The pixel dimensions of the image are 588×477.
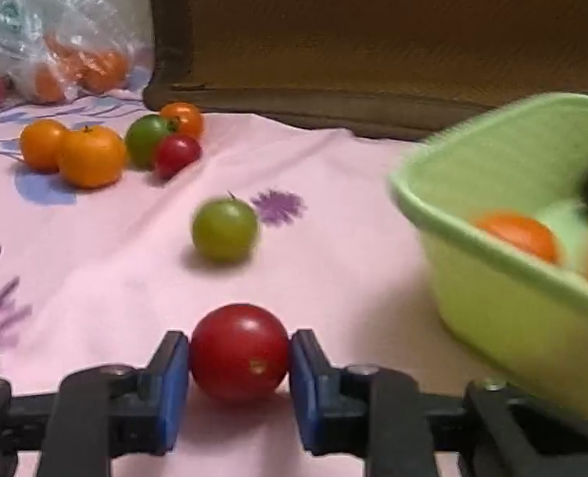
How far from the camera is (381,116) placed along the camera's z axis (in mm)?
372

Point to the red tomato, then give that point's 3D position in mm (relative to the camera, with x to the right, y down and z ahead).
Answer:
(238, 352), at (-13, 27, 133)

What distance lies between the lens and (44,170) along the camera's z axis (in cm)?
30.8

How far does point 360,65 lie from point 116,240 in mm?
243

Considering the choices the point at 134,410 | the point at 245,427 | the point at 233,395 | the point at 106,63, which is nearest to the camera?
the point at 134,410

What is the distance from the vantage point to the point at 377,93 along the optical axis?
0.386m

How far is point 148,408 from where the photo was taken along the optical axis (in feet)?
0.317

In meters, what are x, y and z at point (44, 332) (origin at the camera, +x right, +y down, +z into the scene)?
(-0.088, 0.035, 0.192)

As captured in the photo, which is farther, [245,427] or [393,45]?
[393,45]

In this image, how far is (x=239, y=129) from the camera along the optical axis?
34.6cm

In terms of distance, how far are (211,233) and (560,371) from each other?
13.8cm

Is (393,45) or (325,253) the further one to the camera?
(393,45)

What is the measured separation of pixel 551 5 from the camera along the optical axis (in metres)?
0.350

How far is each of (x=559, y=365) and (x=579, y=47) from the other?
294mm

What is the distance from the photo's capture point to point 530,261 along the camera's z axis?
13.9 cm

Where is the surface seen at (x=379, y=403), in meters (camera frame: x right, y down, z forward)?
(0.014, 0.026, 0.089)

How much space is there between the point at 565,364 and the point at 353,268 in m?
0.099

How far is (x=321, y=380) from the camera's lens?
108mm
